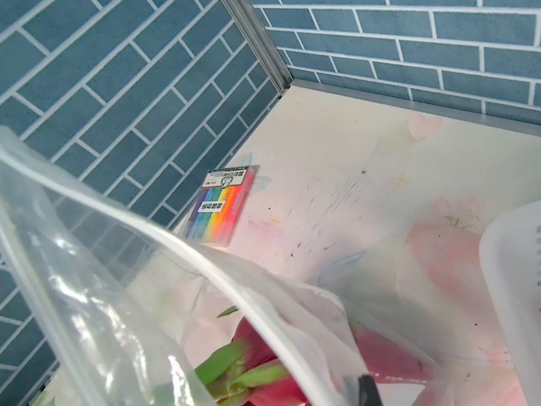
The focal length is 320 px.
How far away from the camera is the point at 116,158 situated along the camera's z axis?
598 millimetres

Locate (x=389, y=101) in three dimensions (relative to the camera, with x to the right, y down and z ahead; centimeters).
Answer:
(20.0, -15.8, 51.2)

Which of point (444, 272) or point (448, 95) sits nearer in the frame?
point (444, 272)

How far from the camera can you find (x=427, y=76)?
447mm

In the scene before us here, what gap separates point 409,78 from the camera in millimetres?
476

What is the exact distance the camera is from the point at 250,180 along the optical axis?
572 millimetres

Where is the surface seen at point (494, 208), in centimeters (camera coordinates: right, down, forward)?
(25.9, 0.6, 32.9)

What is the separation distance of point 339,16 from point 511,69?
25.7 cm

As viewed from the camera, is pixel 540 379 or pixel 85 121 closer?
pixel 540 379

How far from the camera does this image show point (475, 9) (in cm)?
32.3

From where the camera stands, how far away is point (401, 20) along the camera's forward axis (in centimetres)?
40.4

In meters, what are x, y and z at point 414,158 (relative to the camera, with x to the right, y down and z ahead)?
(0.203, -0.059, 0.425)

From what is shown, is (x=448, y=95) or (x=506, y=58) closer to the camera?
(x=506, y=58)

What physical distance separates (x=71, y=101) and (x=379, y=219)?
0.458 metres

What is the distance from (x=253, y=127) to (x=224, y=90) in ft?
0.323

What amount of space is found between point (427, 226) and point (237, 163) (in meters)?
0.367

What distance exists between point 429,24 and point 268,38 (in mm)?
355

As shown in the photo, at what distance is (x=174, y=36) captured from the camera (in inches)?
23.23

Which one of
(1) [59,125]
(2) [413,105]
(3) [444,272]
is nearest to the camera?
(3) [444,272]

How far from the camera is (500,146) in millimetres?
361

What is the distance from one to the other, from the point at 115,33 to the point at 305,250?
1.329ft

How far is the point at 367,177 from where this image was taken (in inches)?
17.79

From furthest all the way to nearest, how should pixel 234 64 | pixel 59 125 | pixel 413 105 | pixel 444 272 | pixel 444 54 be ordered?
pixel 234 64 → pixel 59 125 → pixel 413 105 → pixel 444 54 → pixel 444 272
